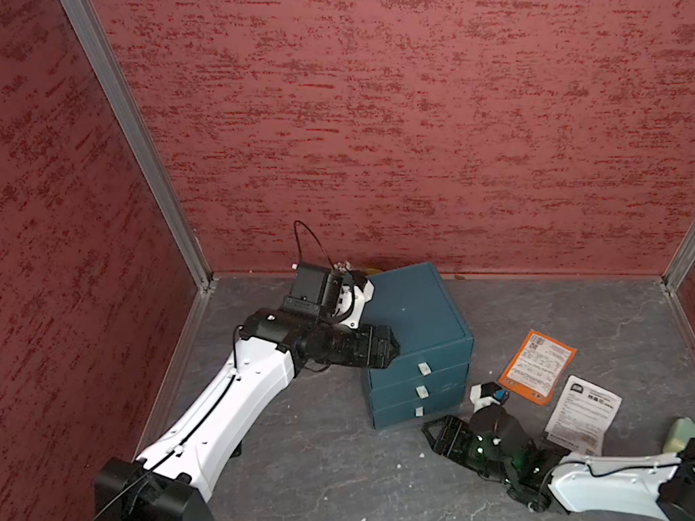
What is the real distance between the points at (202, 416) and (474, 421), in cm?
37.8
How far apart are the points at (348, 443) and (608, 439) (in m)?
0.51
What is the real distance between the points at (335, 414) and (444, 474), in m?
0.25
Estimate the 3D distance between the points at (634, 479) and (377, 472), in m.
0.50
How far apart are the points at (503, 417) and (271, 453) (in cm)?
48.3
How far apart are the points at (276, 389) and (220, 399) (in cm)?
7.2
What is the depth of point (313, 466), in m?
0.92
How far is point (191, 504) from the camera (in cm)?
41.6
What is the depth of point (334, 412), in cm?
99.7
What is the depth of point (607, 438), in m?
0.96
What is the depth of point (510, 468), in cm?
69.3
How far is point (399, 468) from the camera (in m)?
0.92
